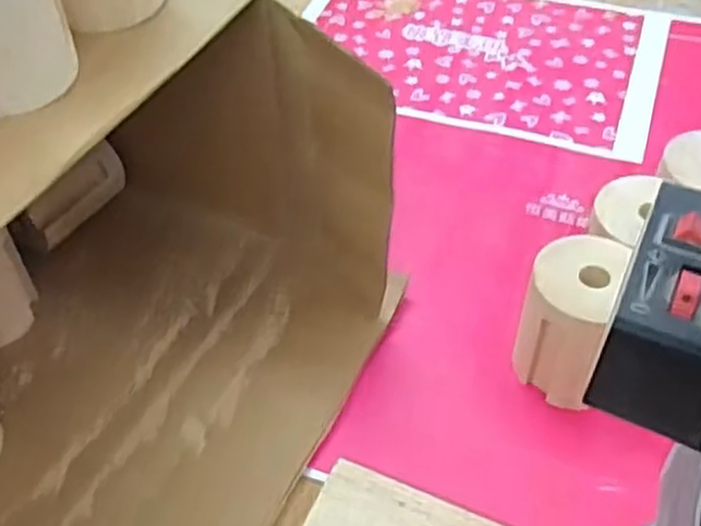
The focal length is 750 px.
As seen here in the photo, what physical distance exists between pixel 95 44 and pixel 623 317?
35.5 centimetres

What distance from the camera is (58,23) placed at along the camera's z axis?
404mm

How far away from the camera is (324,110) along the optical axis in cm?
52.2

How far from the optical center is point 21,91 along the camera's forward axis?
41.0 centimetres

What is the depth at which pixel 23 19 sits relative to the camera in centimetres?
38.2

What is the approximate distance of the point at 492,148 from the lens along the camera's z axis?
0.75 meters

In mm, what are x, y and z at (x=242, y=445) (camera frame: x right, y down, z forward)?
(-76, 128, 523)

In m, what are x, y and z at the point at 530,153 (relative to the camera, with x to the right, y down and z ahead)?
(0.172, -0.105, 0.741)

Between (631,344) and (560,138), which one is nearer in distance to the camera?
(631,344)

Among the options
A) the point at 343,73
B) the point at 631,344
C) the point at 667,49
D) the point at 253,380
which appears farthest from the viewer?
the point at 667,49

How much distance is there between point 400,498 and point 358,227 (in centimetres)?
19.5

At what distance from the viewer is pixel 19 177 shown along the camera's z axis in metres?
0.37

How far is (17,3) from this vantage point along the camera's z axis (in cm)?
37.4

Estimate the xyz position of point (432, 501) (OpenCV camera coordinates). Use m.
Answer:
(0.050, 0.148, 0.470)

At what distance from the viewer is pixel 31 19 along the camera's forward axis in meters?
0.39

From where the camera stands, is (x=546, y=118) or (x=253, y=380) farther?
(x=546, y=118)

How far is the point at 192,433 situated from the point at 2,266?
19.7 centimetres

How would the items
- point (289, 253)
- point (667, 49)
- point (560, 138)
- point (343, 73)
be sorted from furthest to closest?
point (667, 49) > point (560, 138) > point (289, 253) > point (343, 73)

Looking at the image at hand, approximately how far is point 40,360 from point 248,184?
21.8cm

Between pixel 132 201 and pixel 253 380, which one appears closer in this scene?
pixel 253 380

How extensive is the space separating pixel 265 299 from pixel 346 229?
0.10 metres

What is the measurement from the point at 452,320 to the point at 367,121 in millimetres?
190

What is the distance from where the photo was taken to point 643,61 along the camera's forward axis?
842 mm
